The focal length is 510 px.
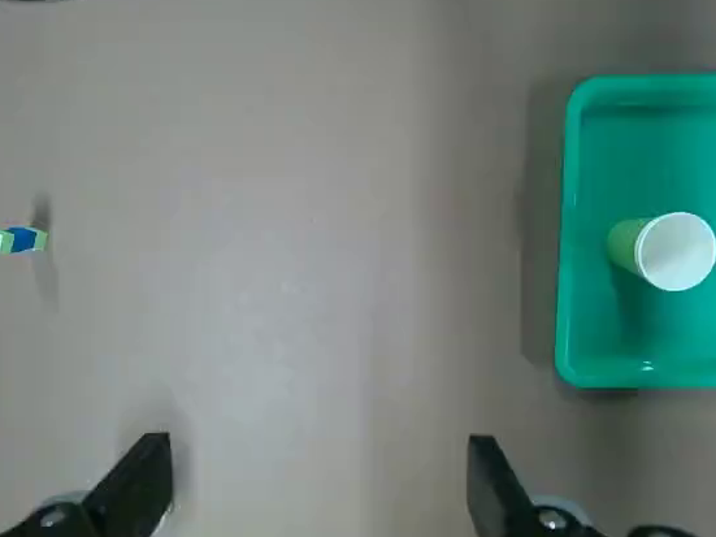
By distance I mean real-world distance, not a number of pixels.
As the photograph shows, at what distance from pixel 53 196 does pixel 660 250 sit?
64.9cm

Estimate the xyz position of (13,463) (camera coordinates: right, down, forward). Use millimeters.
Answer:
(-438, 248, 623)

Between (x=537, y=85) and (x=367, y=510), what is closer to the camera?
(x=537, y=85)

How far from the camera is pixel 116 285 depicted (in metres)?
0.589

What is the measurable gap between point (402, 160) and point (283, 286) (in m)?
0.196

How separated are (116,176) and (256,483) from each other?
405mm

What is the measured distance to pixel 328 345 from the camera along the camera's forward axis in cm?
59.4

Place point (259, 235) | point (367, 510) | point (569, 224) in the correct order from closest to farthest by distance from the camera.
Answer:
point (569, 224)
point (259, 235)
point (367, 510)

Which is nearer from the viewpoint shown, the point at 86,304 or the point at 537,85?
the point at 537,85

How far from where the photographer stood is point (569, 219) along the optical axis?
1.760 feet

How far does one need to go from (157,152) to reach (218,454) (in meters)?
0.369

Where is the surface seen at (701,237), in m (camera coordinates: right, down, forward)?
(0.319, -0.029, 0.471)

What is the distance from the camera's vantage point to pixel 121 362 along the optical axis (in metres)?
0.602

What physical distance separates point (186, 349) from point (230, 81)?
0.313 meters

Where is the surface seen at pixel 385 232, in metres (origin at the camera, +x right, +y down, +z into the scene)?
(0.031, -0.041, 0.575)

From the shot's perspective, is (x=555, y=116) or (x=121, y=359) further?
(x=121, y=359)

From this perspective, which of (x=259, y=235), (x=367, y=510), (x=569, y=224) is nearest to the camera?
(x=569, y=224)

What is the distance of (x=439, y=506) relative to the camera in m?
0.618

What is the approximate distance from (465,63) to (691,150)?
10.42 inches

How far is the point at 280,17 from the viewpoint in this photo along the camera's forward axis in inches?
21.47

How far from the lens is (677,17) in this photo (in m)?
0.538

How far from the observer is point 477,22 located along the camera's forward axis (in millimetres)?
542

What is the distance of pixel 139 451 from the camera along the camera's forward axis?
0.409ft
